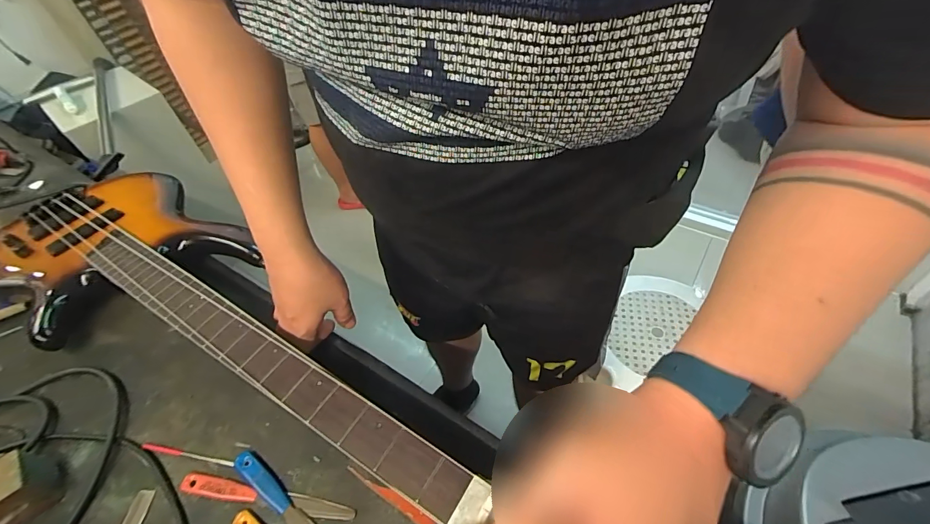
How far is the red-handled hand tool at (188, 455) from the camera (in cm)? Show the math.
Edges: (141, 445), (234, 463)
Real span parallel to the image plane ≈ 10.3 cm
Span in pixels = √((234 − 141)² + (463 − 445)²) = 95 px
Focal length ≈ 400 px
Distance from the camera = focal length × real span / span in pixels = 400 × 10.3 / 95 = 43.4 cm
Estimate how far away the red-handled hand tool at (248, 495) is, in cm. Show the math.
Edges: (181, 480), (355, 517)
Real span parallel to the image plane ≈ 17.6 cm
Span in pixels = √((355 − 181)² + (517 − 480)²) = 178 px
Distance from the camera = focal length × real span / span in pixels = 400 × 17.6 / 178 = 39.6 cm
